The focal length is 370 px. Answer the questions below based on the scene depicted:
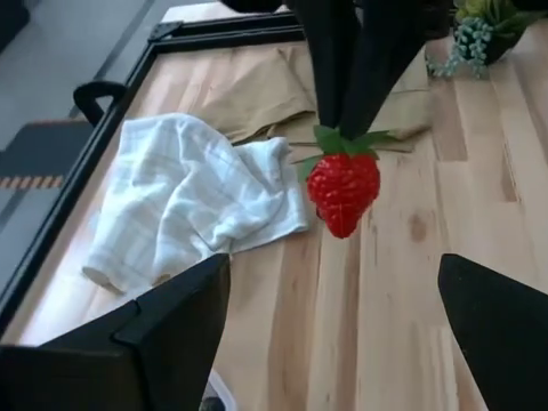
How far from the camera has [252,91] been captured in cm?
62.4

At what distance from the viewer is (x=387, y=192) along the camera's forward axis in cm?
45.3

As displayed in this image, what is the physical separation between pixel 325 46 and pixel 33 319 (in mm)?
481

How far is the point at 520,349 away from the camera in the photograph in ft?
0.226

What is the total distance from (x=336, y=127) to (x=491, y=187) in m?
0.347

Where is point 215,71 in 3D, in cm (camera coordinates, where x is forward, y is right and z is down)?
(69.9, -10.7, -24.8)

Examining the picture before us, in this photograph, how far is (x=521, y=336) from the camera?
0.069m

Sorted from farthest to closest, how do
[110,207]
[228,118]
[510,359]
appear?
[228,118], [110,207], [510,359]

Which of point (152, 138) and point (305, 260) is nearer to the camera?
point (305, 260)

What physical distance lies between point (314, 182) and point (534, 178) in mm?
384

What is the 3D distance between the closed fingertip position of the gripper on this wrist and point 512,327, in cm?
4.7

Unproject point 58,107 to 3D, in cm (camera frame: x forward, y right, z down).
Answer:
(267.7, -146.7, -67.0)

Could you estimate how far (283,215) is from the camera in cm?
45.7

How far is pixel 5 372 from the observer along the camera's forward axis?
3.8cm

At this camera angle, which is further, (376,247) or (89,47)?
(89,47)

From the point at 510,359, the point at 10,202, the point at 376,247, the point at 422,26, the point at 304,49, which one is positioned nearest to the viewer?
the point at 510,359

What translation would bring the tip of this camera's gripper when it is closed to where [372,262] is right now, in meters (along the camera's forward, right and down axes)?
(0.295, 0.090, 0.043)

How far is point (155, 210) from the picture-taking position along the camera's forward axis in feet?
1.511

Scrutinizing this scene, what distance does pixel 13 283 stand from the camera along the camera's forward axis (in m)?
0.489

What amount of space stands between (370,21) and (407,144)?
0.365 meters

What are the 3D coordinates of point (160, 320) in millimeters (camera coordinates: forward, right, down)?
(68, -20, 20)

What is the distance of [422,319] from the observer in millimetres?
355

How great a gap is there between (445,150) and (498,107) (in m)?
0.111

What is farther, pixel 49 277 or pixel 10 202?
pixel 10 202

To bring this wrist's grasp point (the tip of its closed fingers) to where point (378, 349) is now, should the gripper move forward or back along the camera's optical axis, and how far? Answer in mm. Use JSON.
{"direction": "forward", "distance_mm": 241}

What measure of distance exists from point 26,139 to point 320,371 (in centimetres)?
278.1

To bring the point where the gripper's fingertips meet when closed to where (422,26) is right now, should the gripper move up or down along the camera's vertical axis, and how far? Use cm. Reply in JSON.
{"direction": "up", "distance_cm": 9.7}
